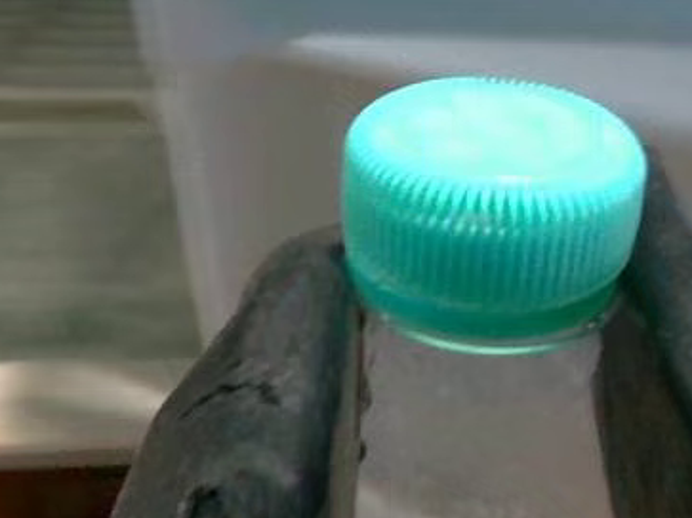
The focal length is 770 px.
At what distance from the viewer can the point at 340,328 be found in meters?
0.07

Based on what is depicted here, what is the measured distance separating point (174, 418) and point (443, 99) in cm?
4.2

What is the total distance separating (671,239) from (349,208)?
0.03m

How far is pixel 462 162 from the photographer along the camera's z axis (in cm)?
7.0

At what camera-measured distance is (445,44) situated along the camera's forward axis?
8.80 inches

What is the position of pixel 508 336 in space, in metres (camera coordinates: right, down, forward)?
(0.015, 0.007, 0.071)

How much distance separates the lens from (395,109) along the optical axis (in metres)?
0.08

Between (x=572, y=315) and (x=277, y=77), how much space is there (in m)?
0.19

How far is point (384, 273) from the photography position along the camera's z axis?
2.92 inches

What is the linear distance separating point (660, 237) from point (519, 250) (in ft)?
0.06

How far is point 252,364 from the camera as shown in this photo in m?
0.07

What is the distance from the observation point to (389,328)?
0.08m

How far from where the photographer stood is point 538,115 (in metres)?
0.08

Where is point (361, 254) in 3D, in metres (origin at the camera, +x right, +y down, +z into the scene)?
(0.002, -0.001, 0.076)

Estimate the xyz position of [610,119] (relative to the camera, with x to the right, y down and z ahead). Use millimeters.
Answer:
(28, -15, 77)

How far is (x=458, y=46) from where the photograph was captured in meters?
0.22
